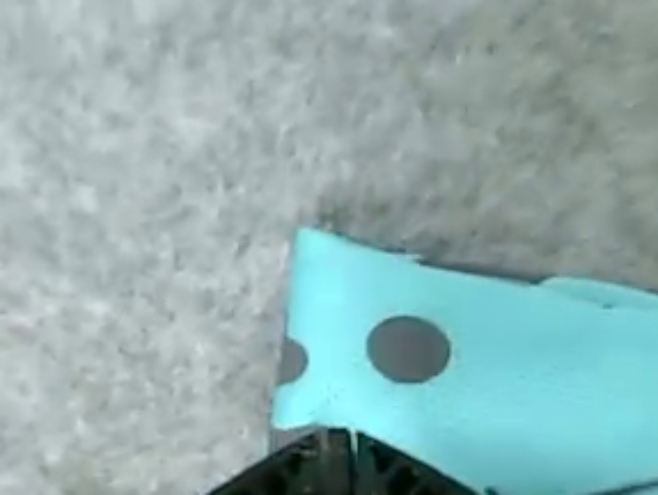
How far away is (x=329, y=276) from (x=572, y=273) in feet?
0.117

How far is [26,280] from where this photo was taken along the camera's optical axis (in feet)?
0.507

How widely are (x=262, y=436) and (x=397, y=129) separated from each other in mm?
51

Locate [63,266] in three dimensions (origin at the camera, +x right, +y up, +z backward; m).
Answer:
(-0.038, -0.003, -0.154)

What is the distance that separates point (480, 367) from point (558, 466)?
0.66 inches

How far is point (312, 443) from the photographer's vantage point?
129mm

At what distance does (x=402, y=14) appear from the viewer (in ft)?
0.476

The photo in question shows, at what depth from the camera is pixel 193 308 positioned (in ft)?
0.507

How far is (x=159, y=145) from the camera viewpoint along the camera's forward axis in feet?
0.492

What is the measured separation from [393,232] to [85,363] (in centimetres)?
5.0

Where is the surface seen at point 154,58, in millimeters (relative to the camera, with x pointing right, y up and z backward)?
(-24, 26, -147)

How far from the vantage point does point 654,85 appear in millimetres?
146

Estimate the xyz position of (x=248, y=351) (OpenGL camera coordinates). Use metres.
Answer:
(-0.012, -0.016, -0.156)

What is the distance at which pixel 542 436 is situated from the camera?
0.139 meters

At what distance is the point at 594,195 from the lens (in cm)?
14.9

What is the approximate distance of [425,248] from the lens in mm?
152

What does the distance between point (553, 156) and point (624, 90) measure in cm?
1.3

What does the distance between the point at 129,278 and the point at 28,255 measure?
0.048ft
